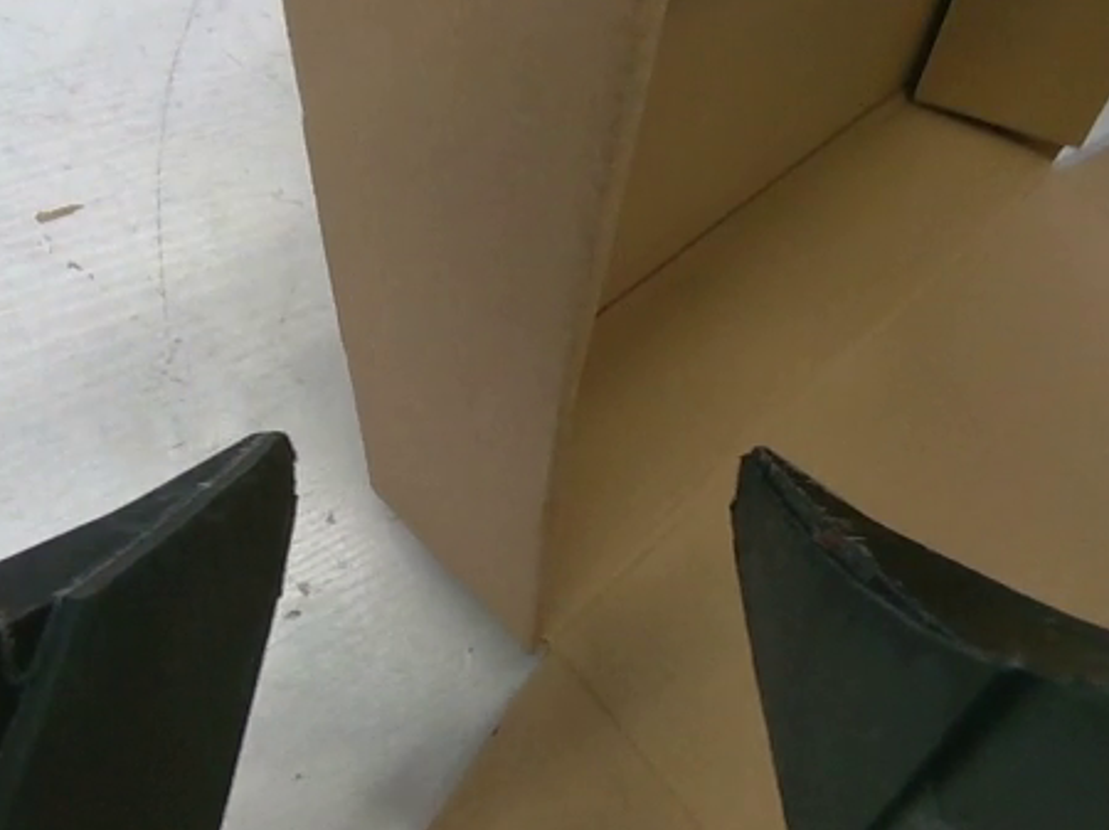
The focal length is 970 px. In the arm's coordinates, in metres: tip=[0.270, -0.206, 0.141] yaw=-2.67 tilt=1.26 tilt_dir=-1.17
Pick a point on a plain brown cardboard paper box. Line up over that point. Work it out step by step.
Plain brown cardboard paper box: at (681, 114)
Where the gripper would land: (430, 569)
Gap right in the image ≈ 0.052 m
Gap up in the image ≈ 0.109 m
Image right, in the arm's axes = (cos(yaw), sin(yaw)) = (cos(-2.67), sin(-2.67)) = (-0.891, -0.454)
Image up, in the arm's axes = (-sin(yaw), cos(yaw)) = (0.454, -0.891)
Move = gap right × image right + gap up × image up = 0.052 × (-0.891, -0.454) + 0.109 × (0.454, -0.891) = (0.003, -0.121) m
Goal = tip + move = (0.270, -0.206) + (0.003, -0.121) = (0.273, -0.327) m
Length of the move = √(0.003² + (-0.121)²) = 0.121 m
Lined up already (within 0.02 m)? 0.121 ≥ 0.02, so no
